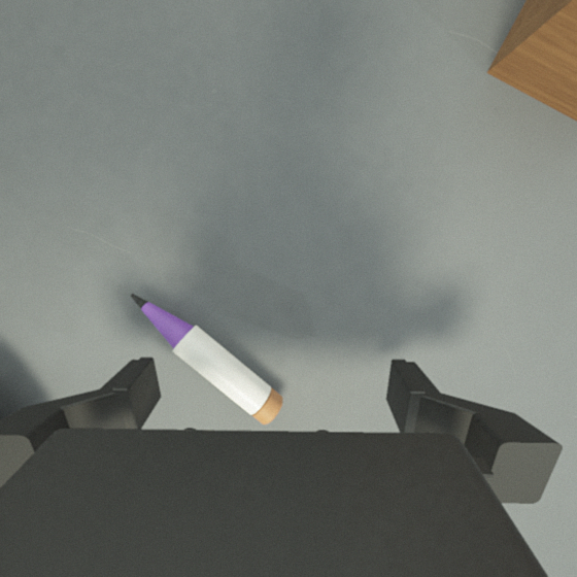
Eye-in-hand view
the marker @ x=215, y=364 depth from viewpoint: 13.5 centimetres
camera-to-point at x=382, y=150 distance: 12.9 centimetres
the point at x=95, y=122 camera depth: 13.1 centimetres
